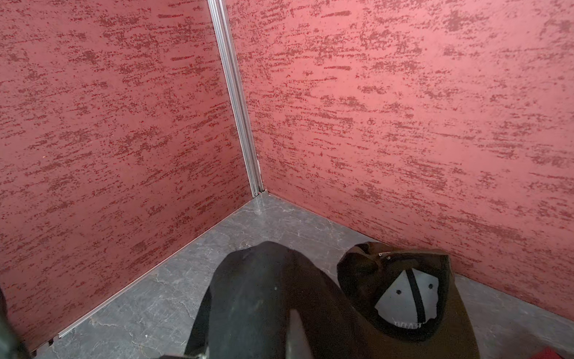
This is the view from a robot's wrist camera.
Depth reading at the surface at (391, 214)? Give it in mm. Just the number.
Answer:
579
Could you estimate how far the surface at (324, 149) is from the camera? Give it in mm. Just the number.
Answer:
636
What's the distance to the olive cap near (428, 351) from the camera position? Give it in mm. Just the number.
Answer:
379
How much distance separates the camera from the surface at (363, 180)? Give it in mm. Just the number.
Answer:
593
